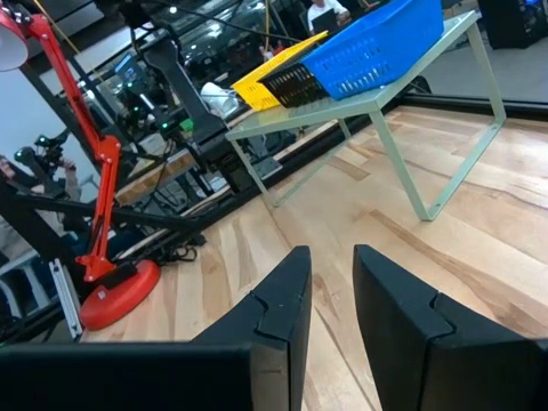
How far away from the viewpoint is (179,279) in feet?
2.25

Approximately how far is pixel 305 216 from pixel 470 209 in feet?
0.91

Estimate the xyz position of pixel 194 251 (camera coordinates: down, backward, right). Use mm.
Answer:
(91, -753, -155)

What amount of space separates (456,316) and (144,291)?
0.71 metres

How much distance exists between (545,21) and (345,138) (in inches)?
111.50

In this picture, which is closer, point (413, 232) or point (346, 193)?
point (413, 232)

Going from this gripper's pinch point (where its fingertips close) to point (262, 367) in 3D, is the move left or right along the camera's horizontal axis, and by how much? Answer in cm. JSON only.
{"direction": "left", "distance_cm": 2.1}

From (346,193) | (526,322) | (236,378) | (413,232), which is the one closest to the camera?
(236,378)

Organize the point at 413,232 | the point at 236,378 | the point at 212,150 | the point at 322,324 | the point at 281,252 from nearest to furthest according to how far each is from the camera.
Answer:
the point at 236,378 < the point at 322,324 < the point at 413,232 < the point at 281,252 < the point at 212,150

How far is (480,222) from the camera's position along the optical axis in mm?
382

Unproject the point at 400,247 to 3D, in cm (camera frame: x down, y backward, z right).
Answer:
(4.8, -41.6, 14.5)

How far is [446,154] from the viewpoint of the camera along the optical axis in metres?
0.54

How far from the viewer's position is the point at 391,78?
14.55 inches

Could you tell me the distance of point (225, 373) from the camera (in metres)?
0.03

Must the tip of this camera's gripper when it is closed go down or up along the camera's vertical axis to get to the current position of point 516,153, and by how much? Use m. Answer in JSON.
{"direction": "up", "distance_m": 0.085}

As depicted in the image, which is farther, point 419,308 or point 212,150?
point 212,150

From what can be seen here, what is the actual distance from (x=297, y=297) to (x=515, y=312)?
0.929ft

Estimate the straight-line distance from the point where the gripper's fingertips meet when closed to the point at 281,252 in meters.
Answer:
0.44

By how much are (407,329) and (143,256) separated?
775 mm

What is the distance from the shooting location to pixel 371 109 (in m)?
0.35

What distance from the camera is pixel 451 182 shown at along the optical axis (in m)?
0.47

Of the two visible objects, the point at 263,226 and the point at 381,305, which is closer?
the point at 381,305

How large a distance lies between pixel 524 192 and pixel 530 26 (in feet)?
9.91

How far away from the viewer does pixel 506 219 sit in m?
0.36

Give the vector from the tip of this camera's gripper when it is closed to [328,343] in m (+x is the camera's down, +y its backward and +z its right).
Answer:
(0.114, -0.246, 0.033)

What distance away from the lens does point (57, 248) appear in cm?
70.9

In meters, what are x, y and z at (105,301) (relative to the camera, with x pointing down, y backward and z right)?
(0.173, -0.692, -0.299)
